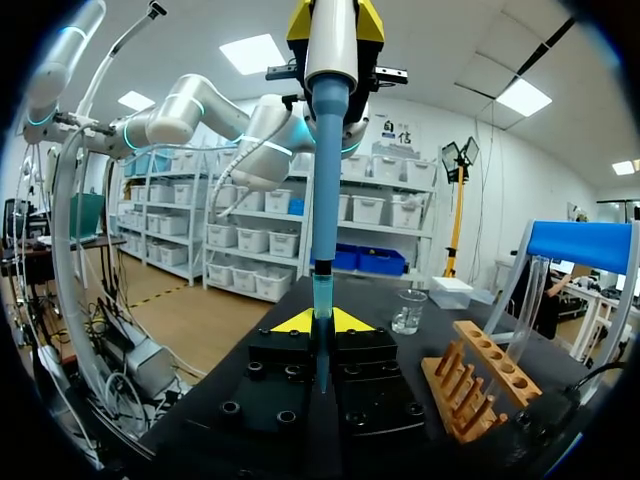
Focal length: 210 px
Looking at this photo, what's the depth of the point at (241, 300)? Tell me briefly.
About 2.06m from the camera.
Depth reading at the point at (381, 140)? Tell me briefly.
2.27m from the camera.
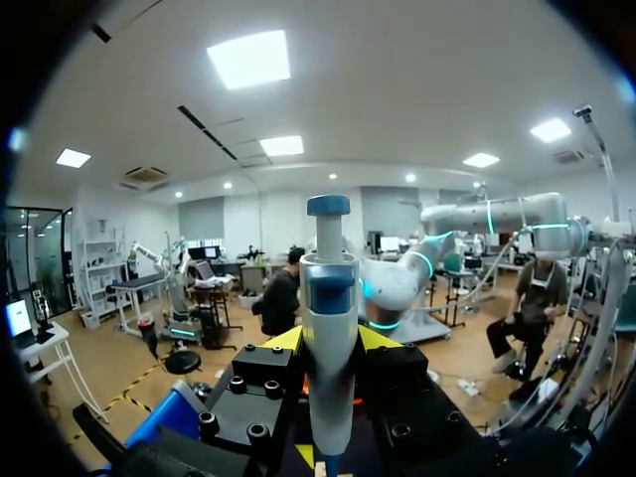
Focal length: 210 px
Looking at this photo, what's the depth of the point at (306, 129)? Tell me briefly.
About 2.47m from the camera.
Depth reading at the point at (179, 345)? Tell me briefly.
1.88m from the camera.
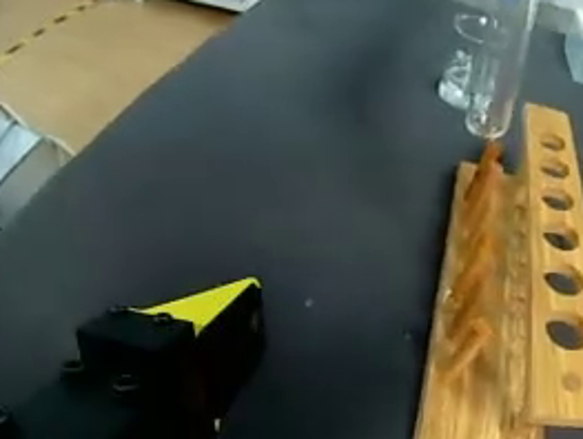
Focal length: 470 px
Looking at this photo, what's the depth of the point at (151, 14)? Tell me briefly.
About 2.21m from the camera.
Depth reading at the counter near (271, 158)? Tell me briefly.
0.38m from the camera.
